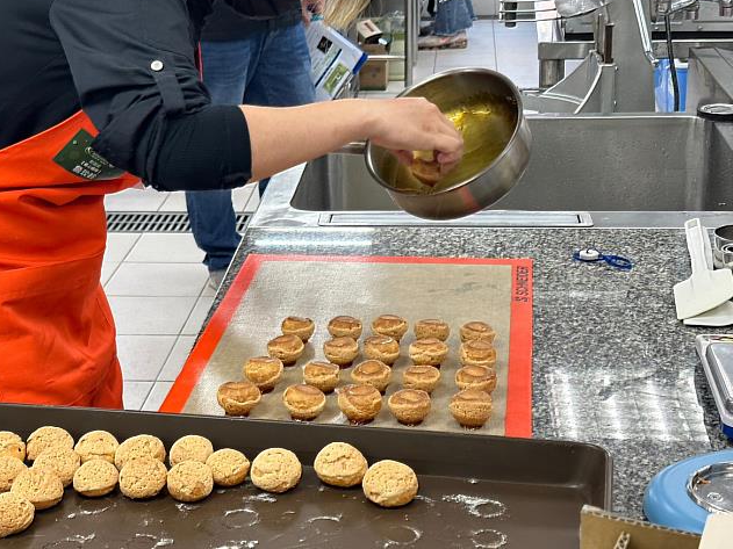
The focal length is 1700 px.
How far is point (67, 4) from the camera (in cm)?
180.4
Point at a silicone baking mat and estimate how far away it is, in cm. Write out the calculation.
Pixel: (366, 303)
Opposite edges: (202, 334), (530, 324)
Span in pixels = sqrt((530 - 202)**2 + (334 - 324)**2) = 328 px
Actual span ~ 41.8 cm
Distance = focal length * actual span / span in pixels = 1700 * 41.8 / 328 = 216.6 cm
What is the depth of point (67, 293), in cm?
208.1
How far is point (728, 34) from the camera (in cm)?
347.9
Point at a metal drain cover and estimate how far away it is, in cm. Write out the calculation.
Pixel: (160, 222)
Opposite edges: (107, 222), (248, 222)
Span in pixels = 248 - 107 = 141 px
Actual span ~ 37.1 cm
Distance = focal length * actual span / span in pixels = 1700 * 37.1 / 141 = 447.3 cm
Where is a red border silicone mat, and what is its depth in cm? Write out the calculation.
Pixel: (338, 303)
Opposite edges: (202, 334), (530, 317)
Span in pixels = sqrt((530 - 202)**2 + (334 - 317)**2) = 328 px
Actual span ~ 40.9 cm
Distance = focal length * actual span / span in pixels = 1700 * 40.9 / 328 = 212.0 cm
